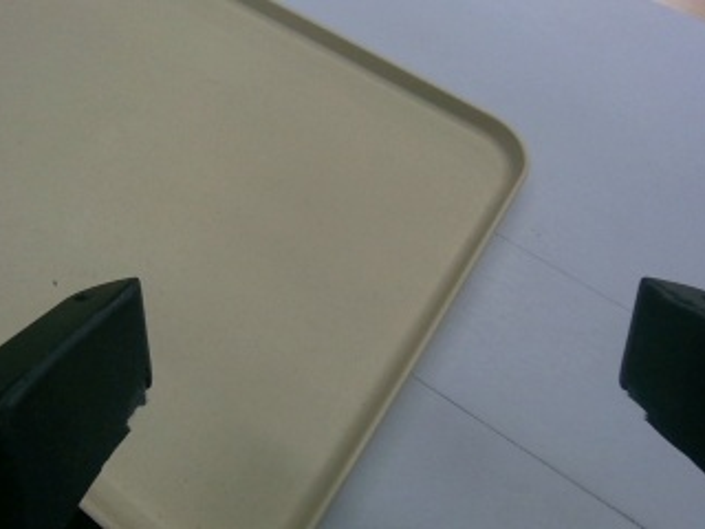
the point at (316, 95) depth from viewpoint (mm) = 289
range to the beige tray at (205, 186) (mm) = 248
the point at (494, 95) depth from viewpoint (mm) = 307
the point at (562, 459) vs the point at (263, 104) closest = point at (562, 459)
